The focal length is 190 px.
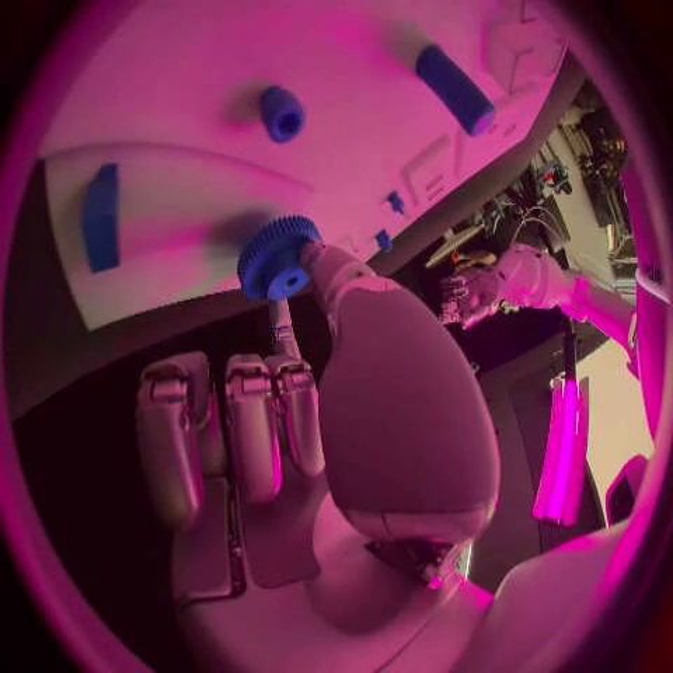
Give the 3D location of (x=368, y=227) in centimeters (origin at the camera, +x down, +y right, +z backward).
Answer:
(-11.0, 4.5, -22.0)

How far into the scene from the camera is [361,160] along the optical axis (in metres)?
0.103

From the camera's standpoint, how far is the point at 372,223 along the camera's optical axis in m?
0.213

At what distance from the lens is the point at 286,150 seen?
6.7cm

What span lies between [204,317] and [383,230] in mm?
250

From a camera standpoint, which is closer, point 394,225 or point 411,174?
point 411,174

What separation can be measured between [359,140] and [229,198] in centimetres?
7.8

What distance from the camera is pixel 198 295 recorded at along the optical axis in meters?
0.135

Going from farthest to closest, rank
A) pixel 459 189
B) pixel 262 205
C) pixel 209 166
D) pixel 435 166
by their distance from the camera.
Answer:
pixel 459 189, pixel 435 166, pixel 262 205, pixel 209 166

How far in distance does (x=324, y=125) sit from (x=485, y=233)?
1.666 m

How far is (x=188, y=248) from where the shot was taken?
0.292 ft

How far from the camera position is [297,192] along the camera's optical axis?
4.26 inches

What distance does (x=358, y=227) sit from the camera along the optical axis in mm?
206

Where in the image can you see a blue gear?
[276,258]

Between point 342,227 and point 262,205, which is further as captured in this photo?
point 342,227

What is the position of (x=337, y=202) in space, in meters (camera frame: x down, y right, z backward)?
(-0.088, 0.004, -0.140)

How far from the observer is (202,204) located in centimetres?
7.2
